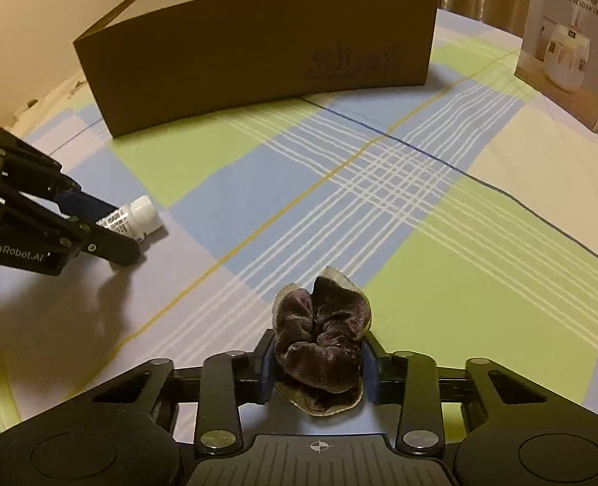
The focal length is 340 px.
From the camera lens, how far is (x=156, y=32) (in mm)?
242

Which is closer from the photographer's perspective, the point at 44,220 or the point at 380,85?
the point at 44,220

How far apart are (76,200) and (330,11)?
254 millimetres

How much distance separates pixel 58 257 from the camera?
14.5 cm

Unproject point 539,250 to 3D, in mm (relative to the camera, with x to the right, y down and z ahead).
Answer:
(162, 4, 194)

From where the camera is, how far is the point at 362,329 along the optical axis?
12.2 cm

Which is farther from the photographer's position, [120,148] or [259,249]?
[120,148]

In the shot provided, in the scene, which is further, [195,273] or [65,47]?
[65,47]

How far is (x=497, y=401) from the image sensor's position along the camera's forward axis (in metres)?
0.063

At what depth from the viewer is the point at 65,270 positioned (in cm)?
21.7

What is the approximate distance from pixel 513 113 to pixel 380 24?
6.54 inches

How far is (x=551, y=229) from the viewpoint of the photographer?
0.203 meters

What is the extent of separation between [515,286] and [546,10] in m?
0.340

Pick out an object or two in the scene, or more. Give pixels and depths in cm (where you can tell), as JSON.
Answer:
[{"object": "dark velvet scrunchie", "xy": [320, 339], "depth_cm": 12.2}, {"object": "white carton", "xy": [583, 48]}, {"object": "brown cardboard box", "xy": [254, 52], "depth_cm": 28.0}]

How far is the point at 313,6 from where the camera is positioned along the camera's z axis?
0.820ft

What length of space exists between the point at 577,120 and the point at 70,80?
185.1 centimetres

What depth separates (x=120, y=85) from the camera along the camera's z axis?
27.3cm

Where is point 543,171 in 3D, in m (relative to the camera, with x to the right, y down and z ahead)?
(0.210, -0.064, 0.240)
